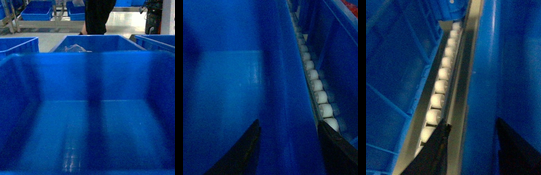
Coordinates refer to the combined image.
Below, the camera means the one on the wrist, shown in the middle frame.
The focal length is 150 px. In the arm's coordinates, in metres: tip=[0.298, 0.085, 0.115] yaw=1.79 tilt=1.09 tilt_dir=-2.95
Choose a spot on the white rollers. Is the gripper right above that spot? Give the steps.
White rollers: pixel (318, 91)
Spot straight below the gripper: (289, 123)
Offset right in the image ≈ 0.094 m
Offset up in the image ≈ 0.147 m
Image right, in the arm's axes = (cos(yaw), sin(yaw)) = (cos(1.79), sin(1.79)) = (-0.217, 0.976)
Image up, in the arm's axes = (-sin(yaw), cos(yaw)) = (-0.976, -0.217)
Move = offset right · image right + offset up · image up = 0.094 · (-0.217, 0.976) + 0.147 · (-0.976, -0.217) = (-0.164, 0.060) m
New position = tip + move = (0.298, 0.085) + (-0.164, 0.060) = (0.134, 0.145) m
Distance to move = √((-0.164)² + 0.060²) = 0.175 m
Lined up (within 0.02 m)? 0.175 ≥ 0.02, so no
